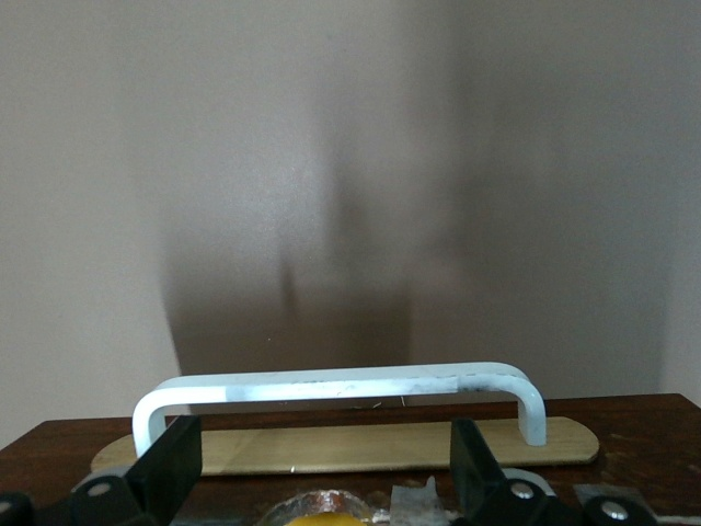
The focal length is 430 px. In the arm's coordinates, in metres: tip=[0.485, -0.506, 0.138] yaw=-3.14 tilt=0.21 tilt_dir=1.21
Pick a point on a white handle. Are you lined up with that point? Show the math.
White handle: pixel (338, 385)
Spot straight below the gripper: (354, 297)
Error right in the image ≈ 0.004 m
Error up in the image ≈ 0.014 m (as if seen from straight overhead; perspective puts the point's pixel below the landing spot)
Image right, in the arm's axes = (cos(yaw), sin(yaw)) = (cos(-3.14), sin(-3.14)) = (-1.000, -0.002)
Image up, in the arm's axes = (-sin(yaw), cos(yaw)) = (0.002, -1.000)
Move = error right · image right + error up · image up = 0.004 · (-1.000, -0.002) + 0.014 · (0.002, -1.000) = (-0.004, -0.014) m
Target = tip + move = (0.485, -0.506) + (-0.004, -0.014) = (0.481, -0.520) m
Distance to move = √((-0.004)² + (-0.014)²) = 0.015 m
Lined up (within 0.02 m)? 0.015 < 0.02, so yes
